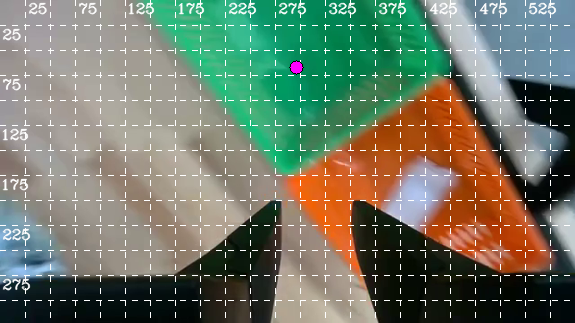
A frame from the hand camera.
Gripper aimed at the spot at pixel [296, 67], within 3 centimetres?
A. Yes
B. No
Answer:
B. No
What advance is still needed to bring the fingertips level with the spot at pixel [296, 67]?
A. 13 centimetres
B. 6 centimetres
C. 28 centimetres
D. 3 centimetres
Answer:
A. 13 centimetres
